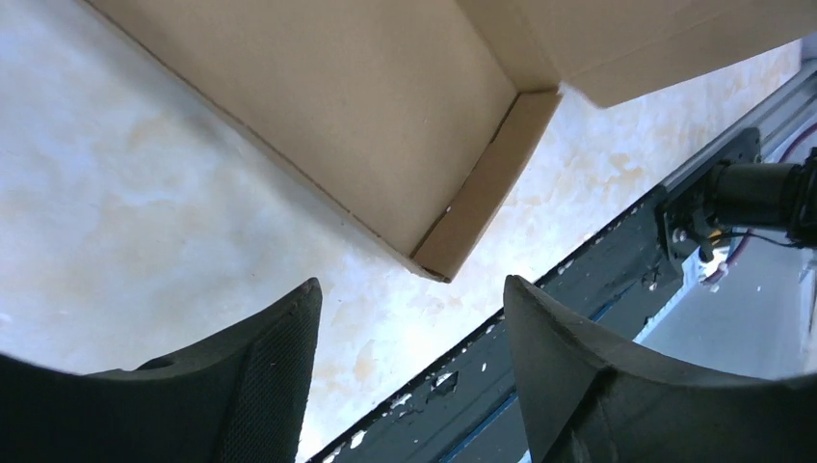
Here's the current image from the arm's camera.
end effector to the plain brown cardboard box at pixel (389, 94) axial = 109 millimetres
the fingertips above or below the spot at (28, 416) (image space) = above
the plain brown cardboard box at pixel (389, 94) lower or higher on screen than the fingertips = higher
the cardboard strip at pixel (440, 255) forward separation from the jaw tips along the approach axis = 50 millimetres
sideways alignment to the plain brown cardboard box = 13 millimetres to the left
